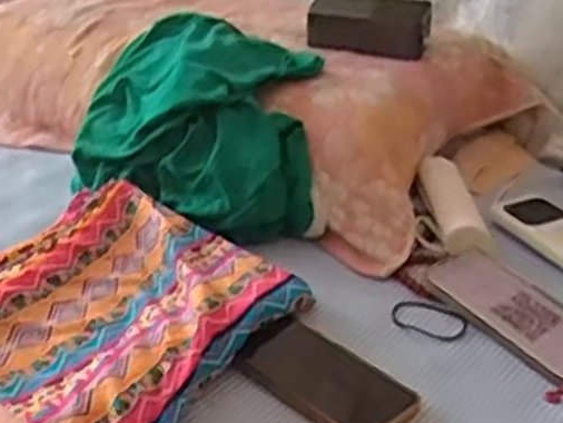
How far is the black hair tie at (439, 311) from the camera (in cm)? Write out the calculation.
Opposite edges: (392, 307), (466, 332)
Actual span ≈ 6.8 cm
Span in the image = √((466 - 392)² + (332 - 307)²) = 78 px
Focal length ≈ 870 px
Distance = focal length × actual span / span in the image = 870 × 6.8 / 78 = 75.8 cm
